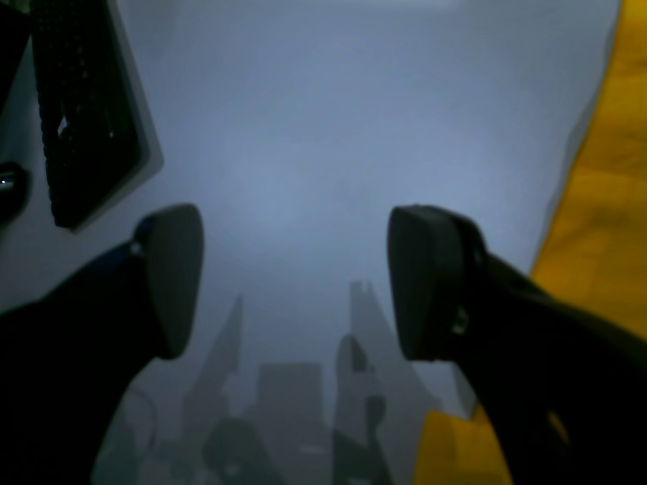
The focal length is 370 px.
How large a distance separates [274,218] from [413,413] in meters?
0.151

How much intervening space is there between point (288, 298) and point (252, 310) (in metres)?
0.031

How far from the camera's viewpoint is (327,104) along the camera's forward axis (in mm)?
261

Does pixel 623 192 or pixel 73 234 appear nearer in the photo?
pixel 623 192

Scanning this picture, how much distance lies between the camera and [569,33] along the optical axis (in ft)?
0.624

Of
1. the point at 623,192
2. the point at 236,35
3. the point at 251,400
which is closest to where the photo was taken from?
the point at 623,192

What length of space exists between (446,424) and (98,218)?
364 millimetres

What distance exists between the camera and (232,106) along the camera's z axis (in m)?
0.309

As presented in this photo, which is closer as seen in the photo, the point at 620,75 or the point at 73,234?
the point at 620,75

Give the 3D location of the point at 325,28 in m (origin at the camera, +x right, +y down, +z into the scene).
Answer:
(0.001, -0.162, 0.279)

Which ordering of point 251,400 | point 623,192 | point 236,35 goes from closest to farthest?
point 623,192 → point 251,400 → point 236,35

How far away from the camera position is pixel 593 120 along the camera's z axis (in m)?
0.171

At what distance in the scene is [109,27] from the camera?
1.269 ft

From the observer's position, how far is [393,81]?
0.779 feet

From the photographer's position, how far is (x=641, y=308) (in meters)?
0.149

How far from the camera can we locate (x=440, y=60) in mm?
224

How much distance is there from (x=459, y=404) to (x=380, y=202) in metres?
0.115

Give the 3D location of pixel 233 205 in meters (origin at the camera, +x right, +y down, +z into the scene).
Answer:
(-0.071, -0.029, 0.284)

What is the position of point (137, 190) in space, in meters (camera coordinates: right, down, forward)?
(-0.180, -0.050, 0.344)

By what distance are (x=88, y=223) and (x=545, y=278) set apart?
40.0 cm

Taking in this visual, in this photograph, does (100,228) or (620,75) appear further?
(100,228)

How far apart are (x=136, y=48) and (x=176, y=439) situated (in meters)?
0.395

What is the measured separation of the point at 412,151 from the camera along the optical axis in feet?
0.722
